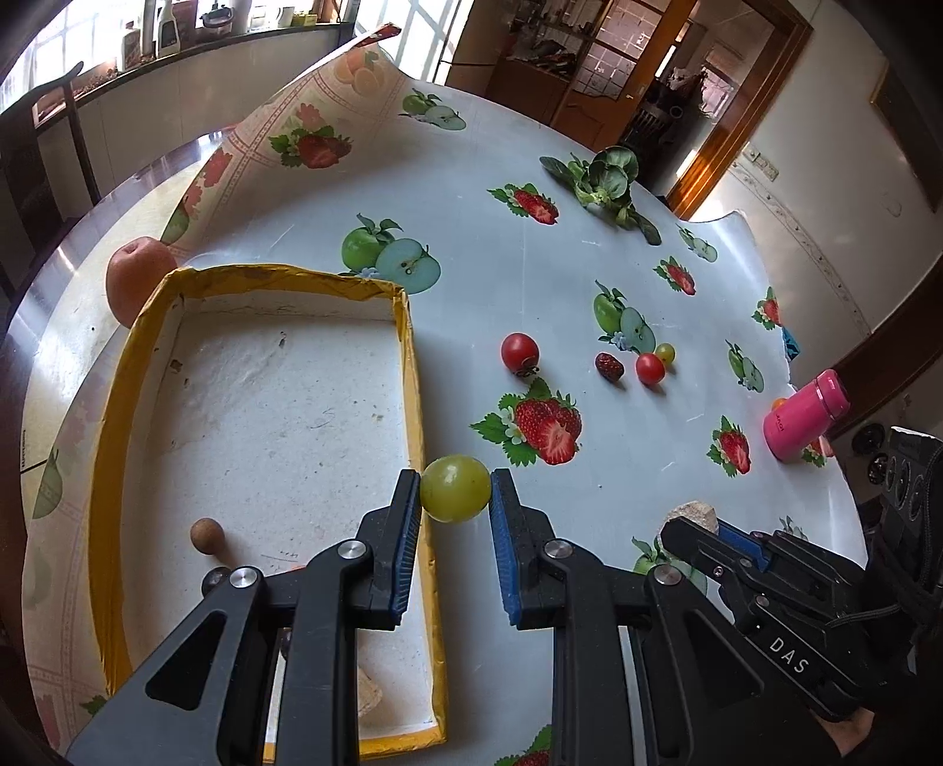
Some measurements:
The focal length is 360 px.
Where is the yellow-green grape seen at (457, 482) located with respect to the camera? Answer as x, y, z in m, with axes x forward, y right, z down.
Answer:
(0.107, 0.001, 0.029)
